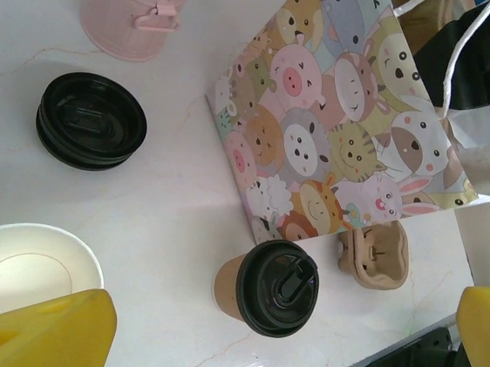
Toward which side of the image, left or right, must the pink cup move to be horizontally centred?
right
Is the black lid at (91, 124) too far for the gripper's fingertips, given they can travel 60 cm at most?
no
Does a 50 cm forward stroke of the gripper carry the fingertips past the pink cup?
yes
